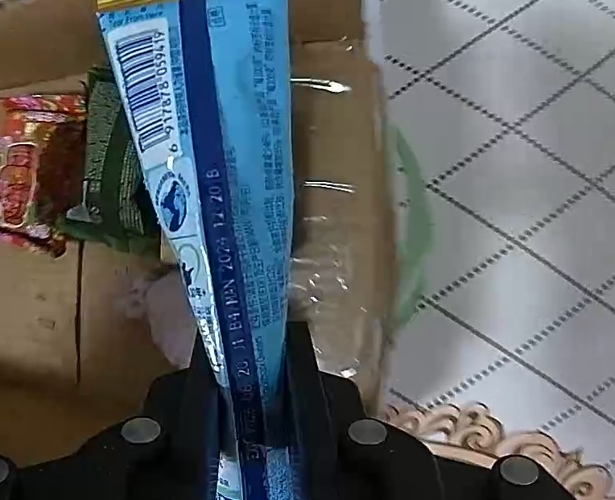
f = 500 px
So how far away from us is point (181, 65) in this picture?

It's about 8.5 centimetres away.

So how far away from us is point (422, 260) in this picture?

It's about 29.0 centimetres away.

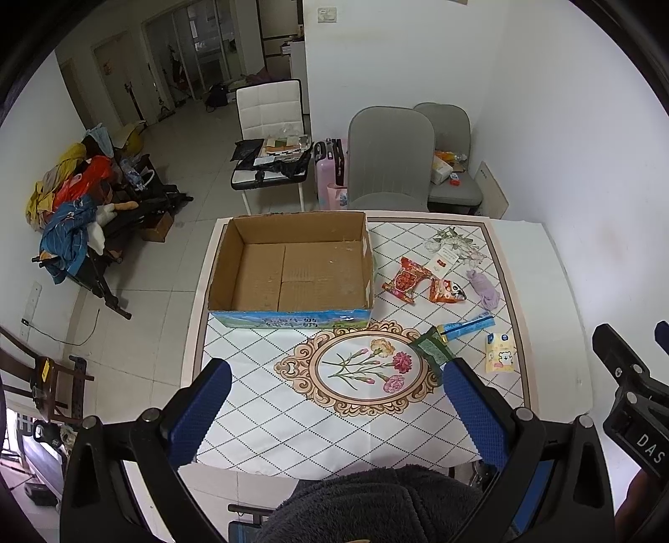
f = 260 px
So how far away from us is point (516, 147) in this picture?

It's about 82.4 centimetres away.

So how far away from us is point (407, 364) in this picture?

It's about 52.1 centimetres away.

